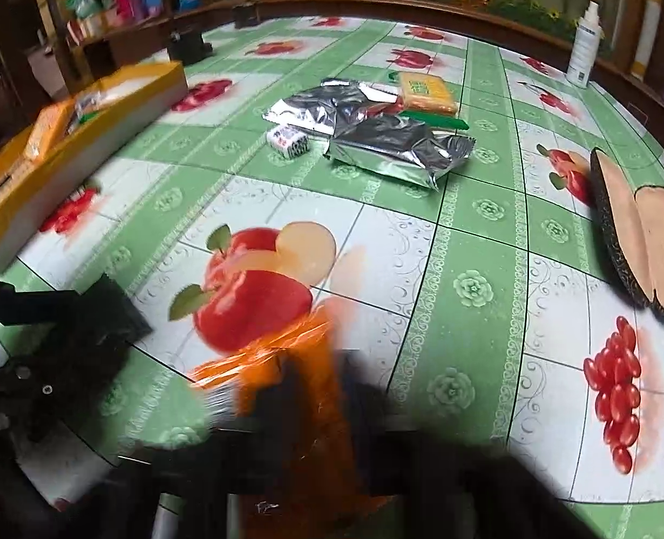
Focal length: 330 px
How much distance separates the camera from the spot at pixel x=413, y=451? (Unit: inches)
Answer: Depth: 2.7 in.
The spot at pixel x=85, y=327 and the spot at pixel x=80, y=142: how much farther off is the second one? (Unit: inches)
Answer: Approximately 3.4 in.
What's the camera's distance to the spot at pixel x=564, y=447? (Unit: inches)
Answer: Looks like 4.4 in.
Where along the depth axis is the spot at pixel x=438, y=417, counting from the camera? (Unit: inches)
Answer: Close to 5.0 in.
Who's closer to the camera, the spot at pixel x=378, y=61 or the spot at pixel x=501, y=177?
Answer: Should be the spot at pixel x=501, y=177.
